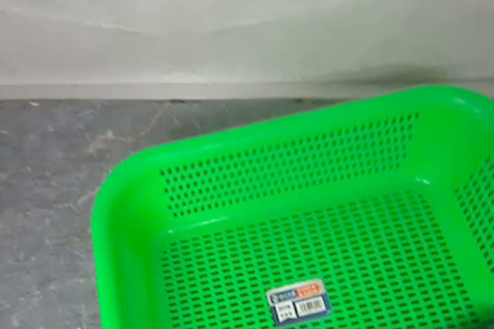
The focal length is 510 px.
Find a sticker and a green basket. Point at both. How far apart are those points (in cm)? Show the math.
Sticker: pixel (296, 302), depth ≈ 48.0 cm
Green basket: pixel (392, 195), depth ≈ 51.7 cm
Gap in the image plane ≈ 14.4 cm
Depth gap = 51.7 - 48.0 = 3.7 cm
Distance = √(gap in the image plane² + depth gap²) = √(14.4² + 3.7²) = 14.9 cm
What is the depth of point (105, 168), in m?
0.57
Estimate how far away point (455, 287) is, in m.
0.47
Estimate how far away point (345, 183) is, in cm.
51.6
